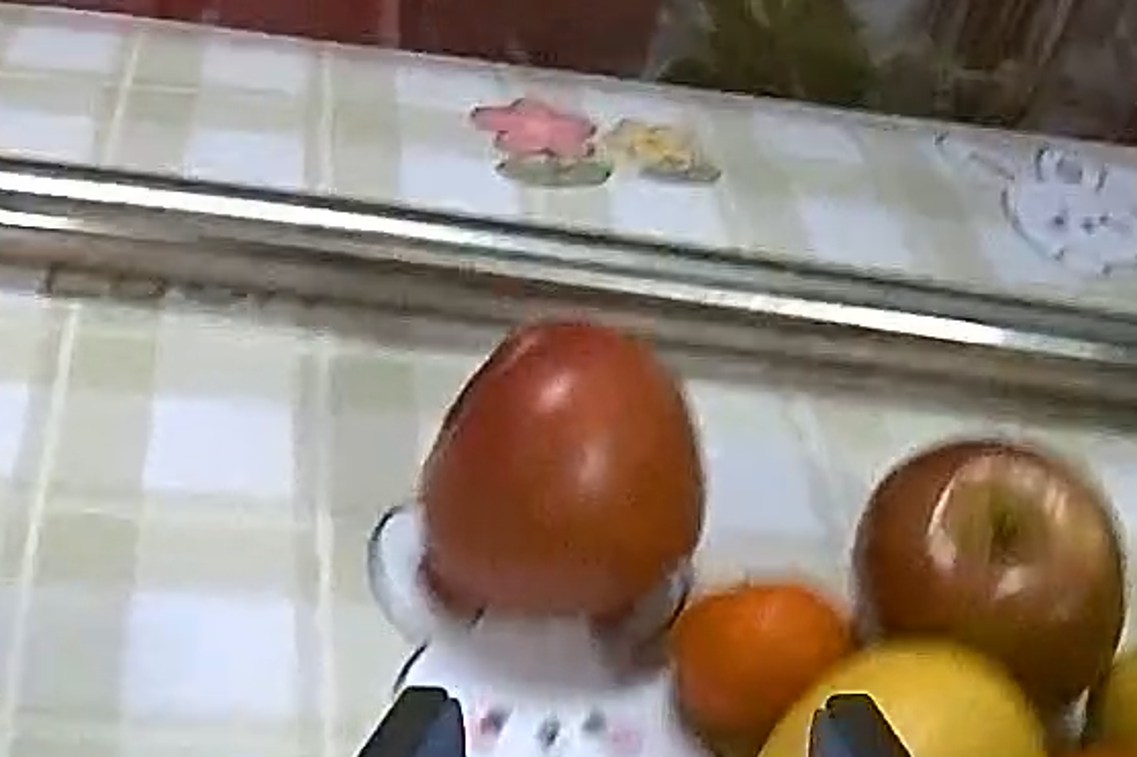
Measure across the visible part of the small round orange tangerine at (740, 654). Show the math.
Actual span ≈ 3.6 cm
Opposite edges: (684, 713), (808, 586)
Span in the image = sqrt((808 - 684)^2 + (713 - 586)^2) = 177 px
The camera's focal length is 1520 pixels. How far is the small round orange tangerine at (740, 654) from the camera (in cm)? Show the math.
Distance = focal length * actual span / span in the image = 1520 * 3.6 / 177 = 30.9 cm
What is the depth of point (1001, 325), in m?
0.416
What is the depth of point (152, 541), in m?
0.314
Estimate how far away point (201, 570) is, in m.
0.311
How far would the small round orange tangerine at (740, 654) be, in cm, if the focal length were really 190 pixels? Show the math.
Distance = focal length * actual span / span in the image = 190 * 3.6 / 177 = 3.9 cm
